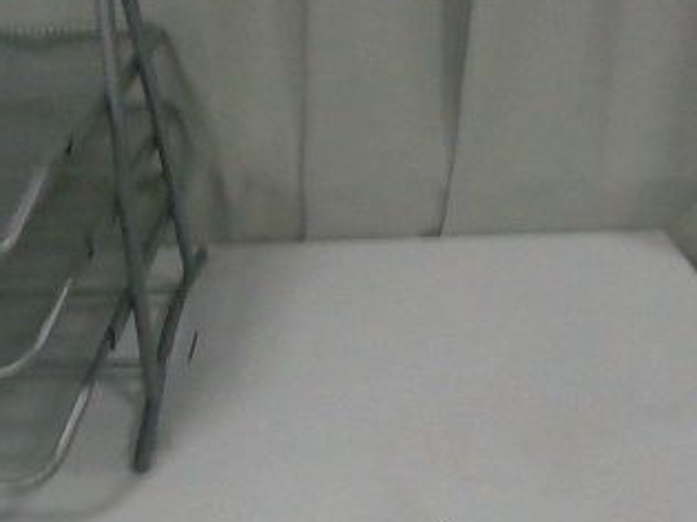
closest to lens, point (651,352) or point (293,248):
point (651,352)
Euclidean point (182,122)–point (483,9):
23.7 centimeters
point (229,297) camera distance:
66.5 centimeters
point (651,352) ↔ point (585,193) distance:
18.3 centimeters
estimated depth of point (182,122):
69.0 centimeters
point (585,193) camera depth:
73.9 centimeters
measured distance point (231,186) to point (229,297):
10.4 centimeters
